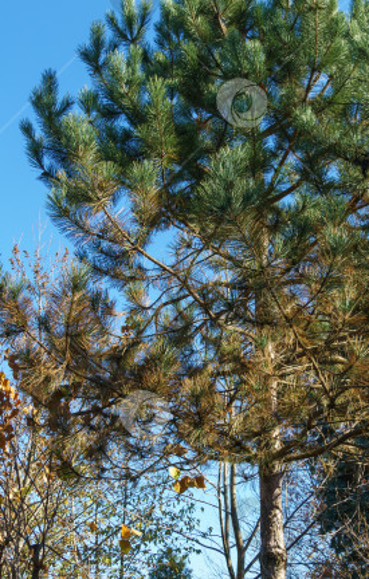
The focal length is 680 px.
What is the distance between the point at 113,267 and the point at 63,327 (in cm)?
81

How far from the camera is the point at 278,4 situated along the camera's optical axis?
573 centimetres

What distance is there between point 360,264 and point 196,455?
1.81 metres

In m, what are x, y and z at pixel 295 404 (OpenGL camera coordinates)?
(0.86, -0.88, -5.14)

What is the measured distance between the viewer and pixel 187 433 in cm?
457

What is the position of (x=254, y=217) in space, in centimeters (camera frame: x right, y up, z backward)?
(43, 44, -420)

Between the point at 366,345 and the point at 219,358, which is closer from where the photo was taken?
the point at 366,345

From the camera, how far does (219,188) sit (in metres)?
3.91

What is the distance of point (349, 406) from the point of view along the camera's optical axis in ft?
15.7

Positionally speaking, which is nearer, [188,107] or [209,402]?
[209,402]

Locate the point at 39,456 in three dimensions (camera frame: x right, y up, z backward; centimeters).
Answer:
(-111, -129, -521)

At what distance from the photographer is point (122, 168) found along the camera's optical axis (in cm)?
525

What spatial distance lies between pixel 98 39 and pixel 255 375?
3507 mm

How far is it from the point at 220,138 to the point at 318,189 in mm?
1062

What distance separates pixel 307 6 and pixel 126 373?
3.07 meters

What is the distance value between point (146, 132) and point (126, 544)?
2877mm

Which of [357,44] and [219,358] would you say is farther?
[219,358]

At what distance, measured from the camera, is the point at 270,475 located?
5500 mm

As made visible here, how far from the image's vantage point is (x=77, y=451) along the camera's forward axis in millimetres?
5316

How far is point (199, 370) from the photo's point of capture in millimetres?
5502

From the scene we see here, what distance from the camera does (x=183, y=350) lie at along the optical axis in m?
5.79
